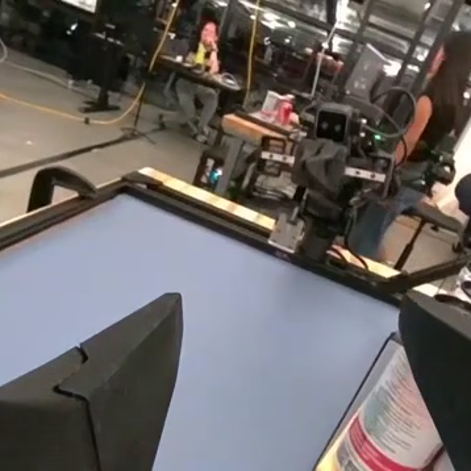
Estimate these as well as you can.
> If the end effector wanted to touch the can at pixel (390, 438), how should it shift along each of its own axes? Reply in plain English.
You'd move 8.4 cm right, 17.5 cm down and 13.2 cm forward.
